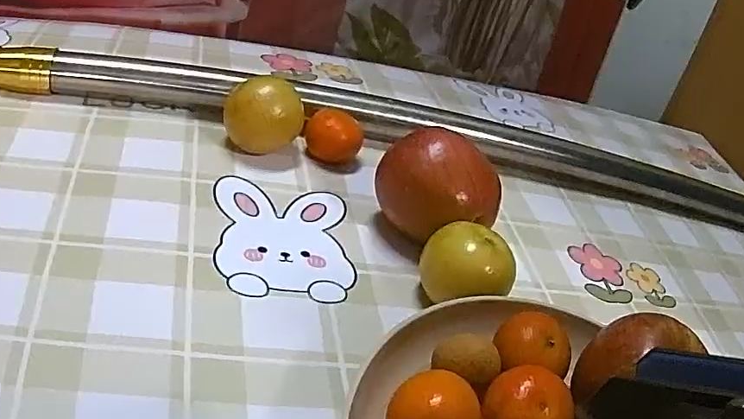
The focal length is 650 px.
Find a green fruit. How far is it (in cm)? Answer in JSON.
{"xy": [465, 260], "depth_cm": 29.2}
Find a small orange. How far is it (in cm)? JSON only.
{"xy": [437, 404], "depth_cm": 22.4}
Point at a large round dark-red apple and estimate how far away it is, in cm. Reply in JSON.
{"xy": [437, 178], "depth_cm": 31.8}
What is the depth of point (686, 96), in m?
0.659
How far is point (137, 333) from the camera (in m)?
0.267
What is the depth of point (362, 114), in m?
0.413
